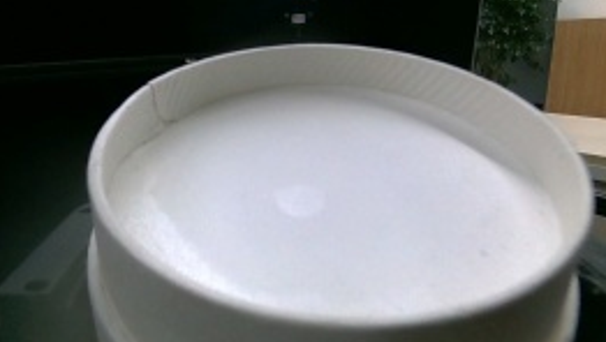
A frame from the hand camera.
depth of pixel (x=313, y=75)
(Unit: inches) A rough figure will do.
About 4 in.
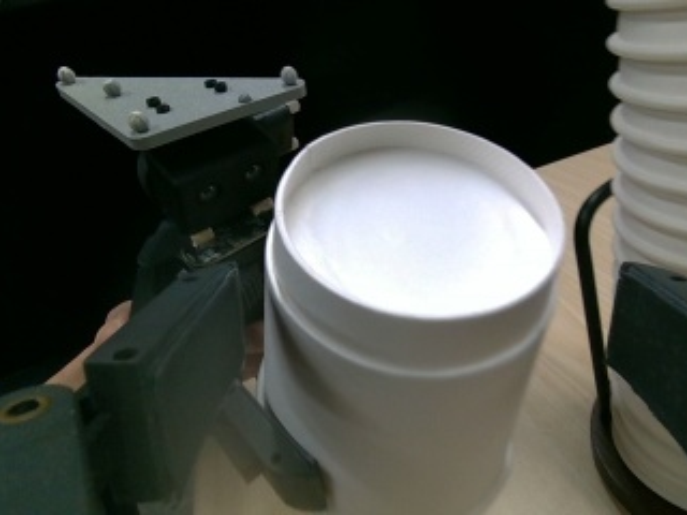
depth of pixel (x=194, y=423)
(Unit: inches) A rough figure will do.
About 3 in.
